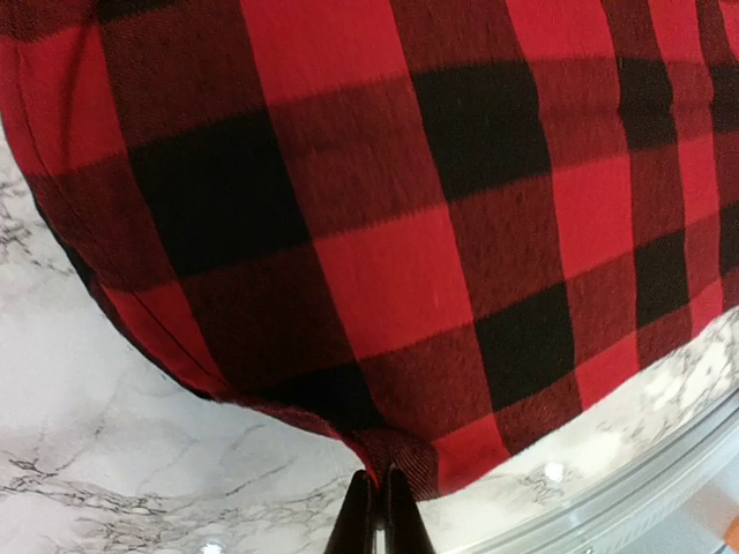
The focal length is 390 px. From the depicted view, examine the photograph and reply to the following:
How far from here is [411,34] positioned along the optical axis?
9.4 cm

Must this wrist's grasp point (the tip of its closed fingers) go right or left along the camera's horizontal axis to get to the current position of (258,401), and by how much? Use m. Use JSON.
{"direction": "left", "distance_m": 0.037}

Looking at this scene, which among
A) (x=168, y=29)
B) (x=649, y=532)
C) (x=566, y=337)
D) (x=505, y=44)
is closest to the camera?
(x=168, y=29)

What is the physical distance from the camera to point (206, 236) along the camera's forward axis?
9.5 centimetres

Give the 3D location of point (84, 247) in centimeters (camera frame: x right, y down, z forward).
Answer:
(-8.1, -1.0, 8.6)

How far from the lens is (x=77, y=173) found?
0.08m

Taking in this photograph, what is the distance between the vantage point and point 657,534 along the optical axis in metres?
0.25

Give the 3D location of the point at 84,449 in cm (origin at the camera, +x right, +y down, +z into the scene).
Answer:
(-10.4, 5.9, 10.4)

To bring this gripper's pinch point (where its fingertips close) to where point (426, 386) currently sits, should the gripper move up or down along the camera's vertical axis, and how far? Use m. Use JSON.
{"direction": "up", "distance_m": 0.021}

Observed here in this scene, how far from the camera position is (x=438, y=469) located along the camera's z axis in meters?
0.13

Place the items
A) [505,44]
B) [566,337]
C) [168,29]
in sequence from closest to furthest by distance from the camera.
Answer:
[168,29]
[505,44]
[566,337]

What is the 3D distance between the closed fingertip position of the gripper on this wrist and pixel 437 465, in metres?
0.04

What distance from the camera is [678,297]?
0.476 feet

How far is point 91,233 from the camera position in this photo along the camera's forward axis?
86 mm

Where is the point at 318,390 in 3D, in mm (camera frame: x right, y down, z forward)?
(-18, 32, 114)

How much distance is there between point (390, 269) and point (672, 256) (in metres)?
0.13

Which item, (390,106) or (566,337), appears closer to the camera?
(390,106)

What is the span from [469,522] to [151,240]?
17.2 cm

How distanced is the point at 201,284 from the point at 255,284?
0.01 meters

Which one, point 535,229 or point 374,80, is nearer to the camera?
point 374,80

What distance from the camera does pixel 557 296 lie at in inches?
5.00

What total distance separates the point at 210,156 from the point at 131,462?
10.7 cm

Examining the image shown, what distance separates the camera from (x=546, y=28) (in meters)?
0.10

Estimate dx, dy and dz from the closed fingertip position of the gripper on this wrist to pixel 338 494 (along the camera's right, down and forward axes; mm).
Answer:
(-15, 26, 39)

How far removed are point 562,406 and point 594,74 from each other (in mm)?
127

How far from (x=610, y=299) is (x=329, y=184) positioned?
0.376 feet

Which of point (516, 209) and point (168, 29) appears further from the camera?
point (516, 209)
